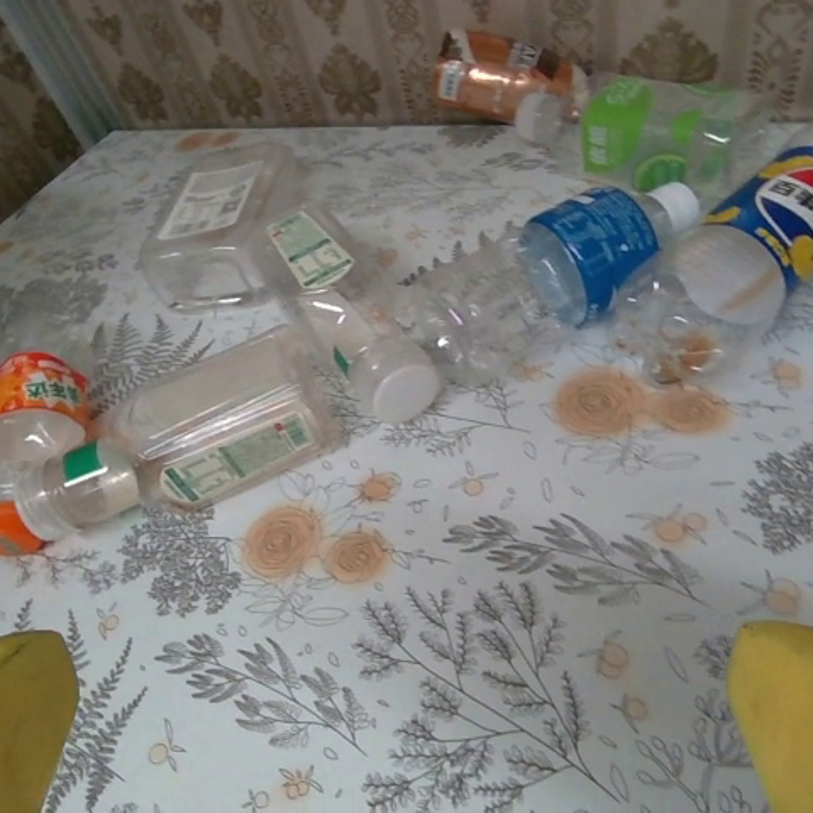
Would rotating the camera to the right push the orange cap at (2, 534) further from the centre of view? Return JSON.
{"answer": "yes"}

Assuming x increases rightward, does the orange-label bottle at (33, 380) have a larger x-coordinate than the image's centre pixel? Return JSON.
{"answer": "no"}

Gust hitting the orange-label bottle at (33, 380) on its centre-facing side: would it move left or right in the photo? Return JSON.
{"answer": "left"}

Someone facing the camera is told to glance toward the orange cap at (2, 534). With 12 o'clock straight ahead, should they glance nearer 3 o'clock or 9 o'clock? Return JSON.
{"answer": "3 o'clock"}

